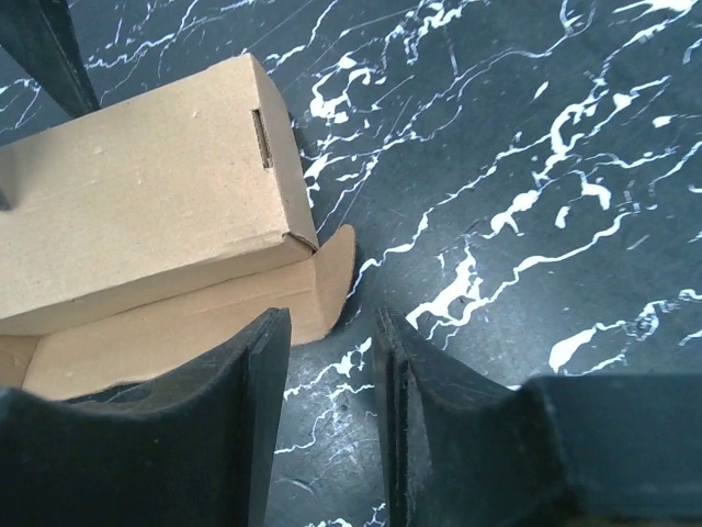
(1) Would you say the spot at [200, 350] lies more than 14 centimetres from where the camera is?
Solution: yes
(2) Let me know the depth of the spot at [282, 261]. Answer in cm.
Solution: 21.8 centimetres
(3) i need the depth for the spot at [316, 493]
Answer in cm.
Solution: 21.6 centimetres
(4) Which is further off, the spot at [1, 125] or the spot at [466, 47]?
Solution: the spot at [1, 125]
(5) Compute the depth of the spot at [608, 41] in camera coordinates. Answer in cm.
Solution: 22.2 centimetres
